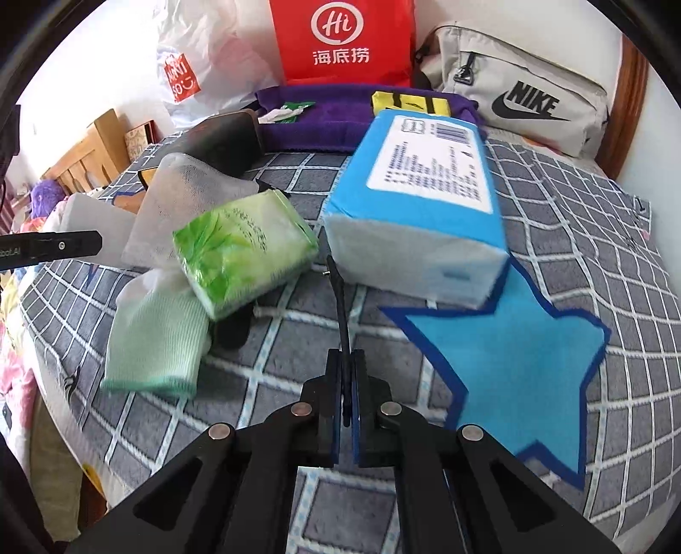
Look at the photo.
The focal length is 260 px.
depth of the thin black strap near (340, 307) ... 5.4in
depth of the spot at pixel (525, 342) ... 4.9in
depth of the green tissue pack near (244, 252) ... 5.1in
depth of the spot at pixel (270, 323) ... 5.7in
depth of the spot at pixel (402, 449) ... 2.4in
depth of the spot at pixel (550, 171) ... 9.5in
